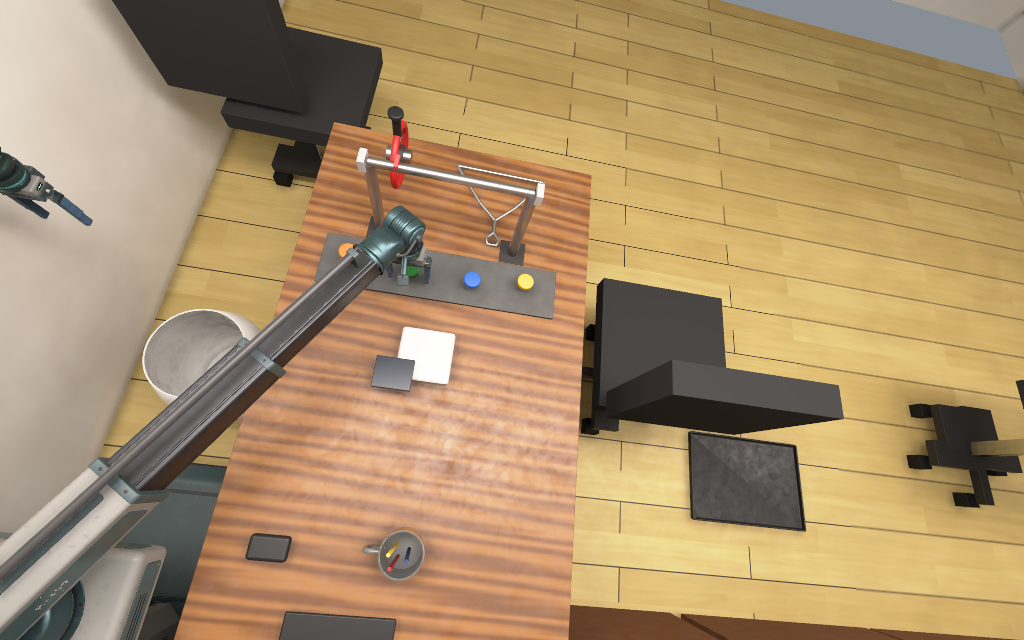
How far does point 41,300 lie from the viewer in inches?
49.91

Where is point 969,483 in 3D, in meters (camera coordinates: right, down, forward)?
(2.192, 0.783, 2.151)

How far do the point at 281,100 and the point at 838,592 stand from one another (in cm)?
284.1

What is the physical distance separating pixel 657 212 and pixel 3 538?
2.464 metres

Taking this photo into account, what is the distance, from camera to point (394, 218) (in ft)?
2.902

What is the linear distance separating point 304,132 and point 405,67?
43.75 inches

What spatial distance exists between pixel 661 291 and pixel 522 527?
926 millimetres

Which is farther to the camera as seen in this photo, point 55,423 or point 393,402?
point 55,423

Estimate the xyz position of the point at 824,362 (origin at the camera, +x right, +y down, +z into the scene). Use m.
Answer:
(1.556, 0.212, 2.235)

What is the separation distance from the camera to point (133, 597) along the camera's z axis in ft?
2.441

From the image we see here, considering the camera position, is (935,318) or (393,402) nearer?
(393,402)

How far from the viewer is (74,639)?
27.60 inches

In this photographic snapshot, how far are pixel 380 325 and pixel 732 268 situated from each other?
192.2 cm

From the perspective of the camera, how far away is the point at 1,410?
120.3cm

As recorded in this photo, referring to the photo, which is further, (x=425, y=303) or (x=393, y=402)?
(x=425, y=303)

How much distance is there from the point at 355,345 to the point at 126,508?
1.729ft

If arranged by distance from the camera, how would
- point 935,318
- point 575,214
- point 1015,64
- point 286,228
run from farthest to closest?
point 1015,64, point 935,318, point 286,228, point 575,214

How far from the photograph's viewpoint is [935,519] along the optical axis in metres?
2.058

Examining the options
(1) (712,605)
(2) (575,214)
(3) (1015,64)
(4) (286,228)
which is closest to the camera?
(2) (575,214)

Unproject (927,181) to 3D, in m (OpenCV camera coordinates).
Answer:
(2.601, -0.867, 2.811)

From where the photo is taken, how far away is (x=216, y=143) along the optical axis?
1.985 metres

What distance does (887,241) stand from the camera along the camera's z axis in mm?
2582

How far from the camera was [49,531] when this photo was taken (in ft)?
1.959
